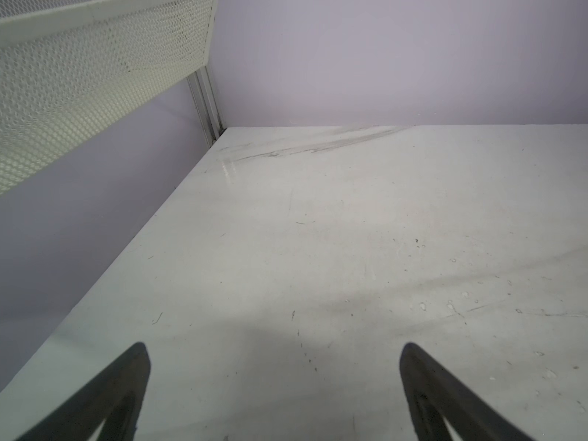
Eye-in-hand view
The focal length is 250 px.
### How far is the spot at pixel column 447, row 140 from where the picture was taken, in inches? Format: JSON
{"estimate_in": 13.6}

### 9.4 inches — is the spot at pixel column 85, row 59 closer than that to the camera? Format: JSON
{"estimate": true}

### distance camera the spot at pixel column 338, row 82
Answer in inches. Format: JSON
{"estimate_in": 15.4}

### What depth does the camera see the spot at pixel column 520, row 36 at, in inches? Format: JSON
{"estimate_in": 12.4}

### The spot at pixel column 349, row 180 closer than the spot at pixel column 391, row 338? Format: JSON
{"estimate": false}

### What's the z-distance of the spot at pixel column 498, row 106 from the camera, in inches? Format: JSON
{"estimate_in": 14.4}

### How far is it from the spot at pixel column 520, row 36 over to the spot at pixel column 85, row 59, in inches? Format: JSON
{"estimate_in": 17.5}

### How much distance lies between the spot at pixel column 498, row 106 and the spot at pixel column 391, row 338, point to point, in inches? Format: JSON
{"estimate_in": 14.4}

